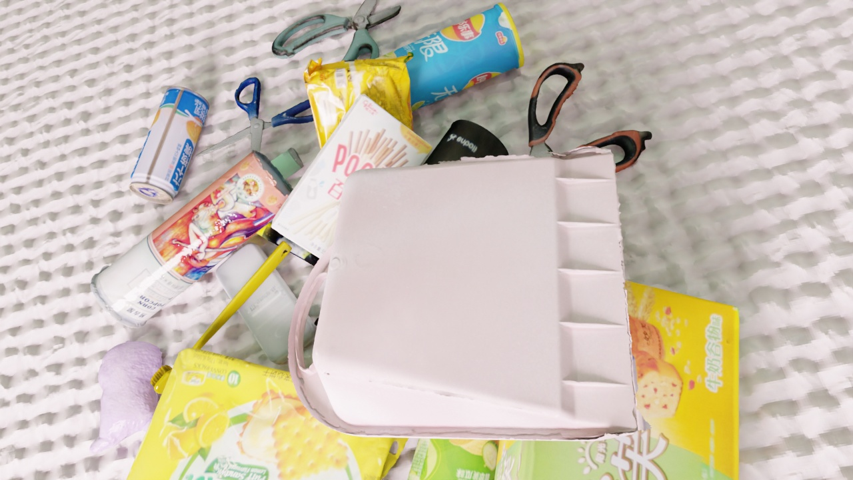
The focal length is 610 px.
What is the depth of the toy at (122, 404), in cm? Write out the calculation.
Opposite edges: (126, 342), (114, 446)
True span across the view ≈ 10.5 cm
Apparent span = √((126 − 114)² + (446 − 342)²) = 105 px
Distance from the camera = focal length × true span / apparent span = 610 × 10.5 / 105 = 61.0 cm
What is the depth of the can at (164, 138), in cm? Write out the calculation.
Opposite edges: (192, 91), (148, 200)
True span across the view ≈ 14.0 cm
Apparent span = √((192 − 148)² + (200 − 91)²) = 118 px
Distance from the camera = focal length × true span / apparent span = 610 × 14.0 / 118 = 72.4 cm
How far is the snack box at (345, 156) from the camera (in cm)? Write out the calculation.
Opposite edges: (396, 118), (294, 254)
True span across the view ≈ 16.7 cm
Apparent span = √((396 − 294)² + (254 − 118)²) = 170 px
Distance from the camera = focal length × true span / apparent span = 610 × 16.7 / 170 = 59.9 cm
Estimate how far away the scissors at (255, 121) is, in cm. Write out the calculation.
Opposite edges: (197, 155), (308, 100)
True span across the view ≈ 14.4 cm
Apparent span = √((308 − 197)² + (155 − 100)²) = 124 px
Distance from the camera = focal length × true span / apparent span = 610 × 14.4 / 124 = 70.8 cm
